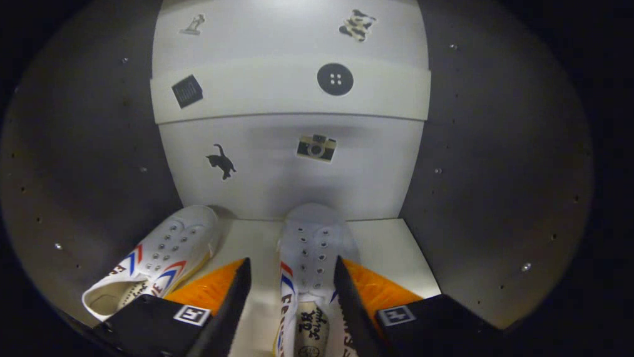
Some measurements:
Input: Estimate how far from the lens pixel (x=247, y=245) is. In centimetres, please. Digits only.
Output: 22.7
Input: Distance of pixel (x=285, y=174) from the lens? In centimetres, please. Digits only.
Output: 25.6
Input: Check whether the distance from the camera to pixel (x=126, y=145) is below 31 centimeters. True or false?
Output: true
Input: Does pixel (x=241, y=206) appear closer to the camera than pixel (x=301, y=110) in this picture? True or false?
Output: false
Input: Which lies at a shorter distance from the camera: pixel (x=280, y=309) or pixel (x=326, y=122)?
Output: pixel (x=280, y=309)
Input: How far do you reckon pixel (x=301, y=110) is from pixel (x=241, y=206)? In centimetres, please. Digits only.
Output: 17.5
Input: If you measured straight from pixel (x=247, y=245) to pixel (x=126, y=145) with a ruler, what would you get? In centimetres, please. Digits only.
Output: 20.1
